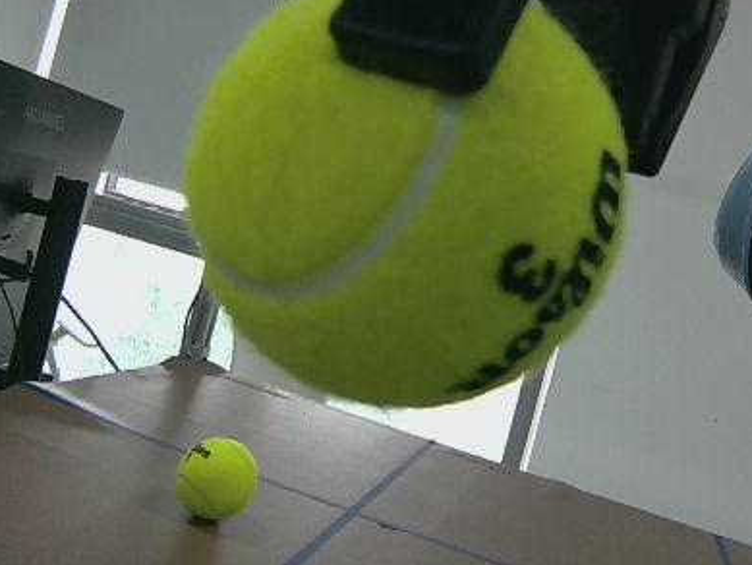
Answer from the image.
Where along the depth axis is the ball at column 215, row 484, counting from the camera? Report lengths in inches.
30in from the camera.
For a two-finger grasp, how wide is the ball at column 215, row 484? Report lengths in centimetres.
Roughly 7cm.
